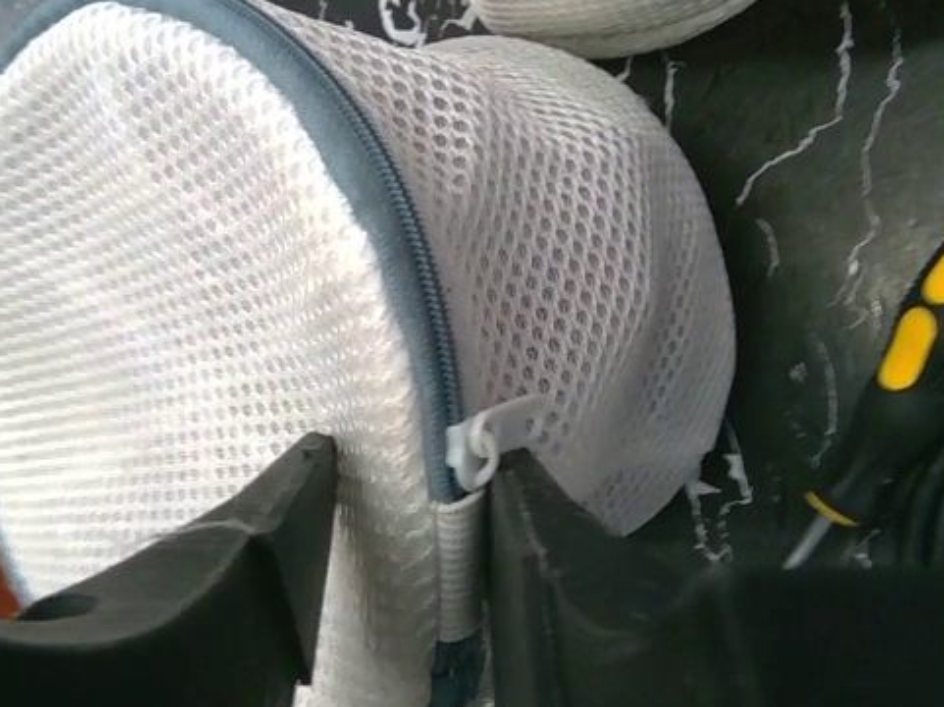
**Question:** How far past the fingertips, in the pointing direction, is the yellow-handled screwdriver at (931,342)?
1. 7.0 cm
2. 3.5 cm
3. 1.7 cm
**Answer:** 2. 3.5 cm

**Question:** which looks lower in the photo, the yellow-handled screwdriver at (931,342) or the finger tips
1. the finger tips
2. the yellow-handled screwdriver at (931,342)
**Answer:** 1. the finger tips

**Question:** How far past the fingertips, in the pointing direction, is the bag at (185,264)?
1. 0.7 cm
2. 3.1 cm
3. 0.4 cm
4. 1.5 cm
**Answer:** 2. 3.1 cm

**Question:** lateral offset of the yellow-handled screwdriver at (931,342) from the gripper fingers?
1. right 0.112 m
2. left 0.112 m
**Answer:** 1. right 0.112 m

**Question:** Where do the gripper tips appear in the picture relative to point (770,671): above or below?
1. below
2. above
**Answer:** 2. above

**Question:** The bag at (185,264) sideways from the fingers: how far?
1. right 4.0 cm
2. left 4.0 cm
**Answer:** 2. left 4.0 cm

